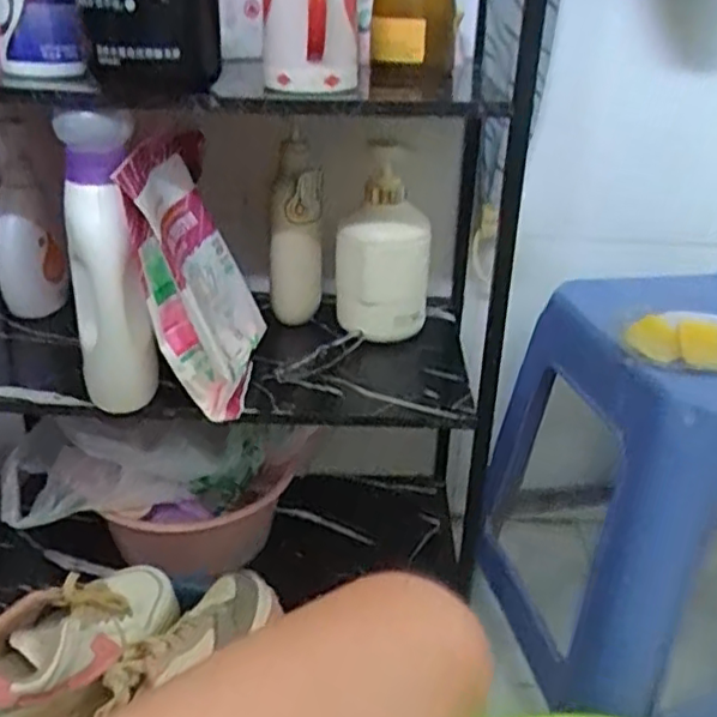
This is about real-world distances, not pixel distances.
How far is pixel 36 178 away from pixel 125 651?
479mm

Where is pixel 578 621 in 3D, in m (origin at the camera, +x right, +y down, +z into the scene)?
(0.311, 0.372, 1.071)

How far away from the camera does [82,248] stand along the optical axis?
24.82 inches

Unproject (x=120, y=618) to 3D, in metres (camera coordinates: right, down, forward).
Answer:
(-0.227, 0.248, 0.725)

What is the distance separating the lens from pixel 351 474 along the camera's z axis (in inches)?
43.52

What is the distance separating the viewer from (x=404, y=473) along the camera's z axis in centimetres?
108.2

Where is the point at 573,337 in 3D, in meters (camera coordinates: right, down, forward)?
(0.213, -0.021, 0.750)

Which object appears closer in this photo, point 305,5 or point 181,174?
point 305,5

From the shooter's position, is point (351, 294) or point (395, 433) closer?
point (351, 294)

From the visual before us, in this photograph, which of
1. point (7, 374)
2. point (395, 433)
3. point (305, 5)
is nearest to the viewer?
point (305, 5)

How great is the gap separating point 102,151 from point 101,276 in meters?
0.10

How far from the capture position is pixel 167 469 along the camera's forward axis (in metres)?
0.85

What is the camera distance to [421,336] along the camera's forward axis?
85.8 centimetres

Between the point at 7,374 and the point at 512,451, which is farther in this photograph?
the point at 512,451

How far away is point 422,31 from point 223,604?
0.56 metres

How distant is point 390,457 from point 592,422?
13.82 inches

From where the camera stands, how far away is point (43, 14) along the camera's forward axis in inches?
22.40

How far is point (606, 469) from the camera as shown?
893mm

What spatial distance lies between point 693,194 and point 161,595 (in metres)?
0.66

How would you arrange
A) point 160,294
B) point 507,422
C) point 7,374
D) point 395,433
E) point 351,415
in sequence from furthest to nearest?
1. point 395,433
2. point 507,422
3. point 7,374
4. point 351,415
5. point 160,294

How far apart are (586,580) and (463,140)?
64.4cm

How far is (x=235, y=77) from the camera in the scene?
754 mm

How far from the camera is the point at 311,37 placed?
1.733 ft
